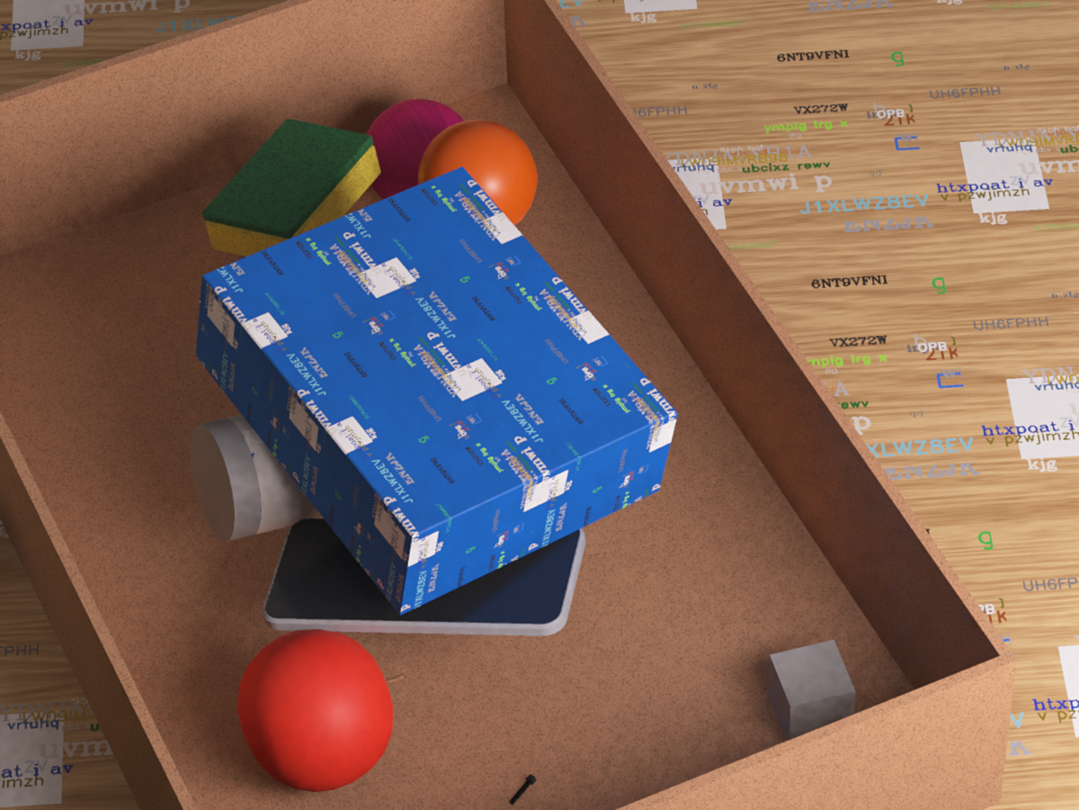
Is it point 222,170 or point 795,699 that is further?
point 222,170

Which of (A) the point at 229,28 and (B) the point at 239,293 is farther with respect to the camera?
(A) the point at 229,28

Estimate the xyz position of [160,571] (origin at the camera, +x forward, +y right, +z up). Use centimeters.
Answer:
(201.0, -20.6, -9.1)

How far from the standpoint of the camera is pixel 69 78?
209.9 centimetres

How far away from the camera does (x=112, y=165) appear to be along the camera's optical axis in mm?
2159

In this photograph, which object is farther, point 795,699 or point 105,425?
point 105,425

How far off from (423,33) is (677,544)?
37.6 cm

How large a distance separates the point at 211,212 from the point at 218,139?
0.136 meters

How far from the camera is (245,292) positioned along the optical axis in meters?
1.900

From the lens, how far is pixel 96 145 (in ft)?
7.030

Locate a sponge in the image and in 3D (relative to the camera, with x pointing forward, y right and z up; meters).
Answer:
(291, 186), at (2.062, -0.138, 0.122)

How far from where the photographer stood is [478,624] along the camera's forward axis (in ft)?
6.140

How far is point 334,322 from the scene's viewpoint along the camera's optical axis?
1895 mm

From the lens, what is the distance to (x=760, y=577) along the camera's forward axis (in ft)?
6.552

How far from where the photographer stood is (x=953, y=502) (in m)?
2.032

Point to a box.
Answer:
[432,387]

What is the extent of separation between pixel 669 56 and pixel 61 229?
15.34 inches

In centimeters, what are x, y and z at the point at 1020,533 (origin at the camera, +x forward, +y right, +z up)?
(201.7, 26.2, -7.0)

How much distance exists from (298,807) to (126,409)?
0.296 metres
